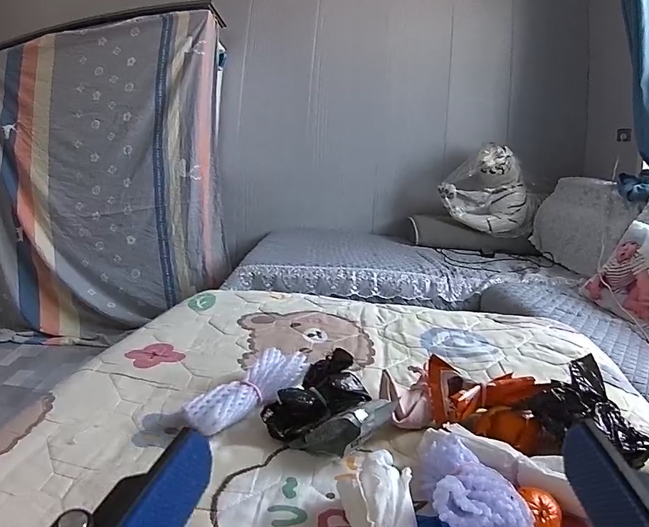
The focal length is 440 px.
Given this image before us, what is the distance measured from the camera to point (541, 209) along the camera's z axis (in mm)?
2254

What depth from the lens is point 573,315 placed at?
3.805ft

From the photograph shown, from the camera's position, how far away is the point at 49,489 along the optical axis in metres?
0.270

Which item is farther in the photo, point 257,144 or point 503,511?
point 257,144

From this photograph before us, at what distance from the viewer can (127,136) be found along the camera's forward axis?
1.886 m

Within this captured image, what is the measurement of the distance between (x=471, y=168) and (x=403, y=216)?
510 millimetres

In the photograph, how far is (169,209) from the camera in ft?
6.430

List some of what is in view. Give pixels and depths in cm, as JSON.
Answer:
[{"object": "cartoon quilt", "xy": [30, 485], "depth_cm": 27.0}, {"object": "orange wrapper", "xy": [479, 392], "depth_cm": 39.4}, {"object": "draped cabinet", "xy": [102, 172], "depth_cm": 191.4}]

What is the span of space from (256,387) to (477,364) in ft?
0.941

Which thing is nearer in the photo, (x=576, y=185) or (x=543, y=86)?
(x=576, y=185)

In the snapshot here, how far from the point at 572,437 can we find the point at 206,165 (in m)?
2.069

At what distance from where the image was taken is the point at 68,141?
1875 millimetres

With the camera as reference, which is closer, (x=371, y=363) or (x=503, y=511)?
(x=503, y=511)

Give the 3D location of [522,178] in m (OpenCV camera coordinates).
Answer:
(1.111, -0.506, 2.288)

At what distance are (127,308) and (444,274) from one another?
1.515 m

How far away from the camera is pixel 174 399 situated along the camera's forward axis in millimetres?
440

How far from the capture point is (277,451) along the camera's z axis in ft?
1.180

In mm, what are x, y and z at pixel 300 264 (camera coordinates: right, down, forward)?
(-91, 2, 1670)
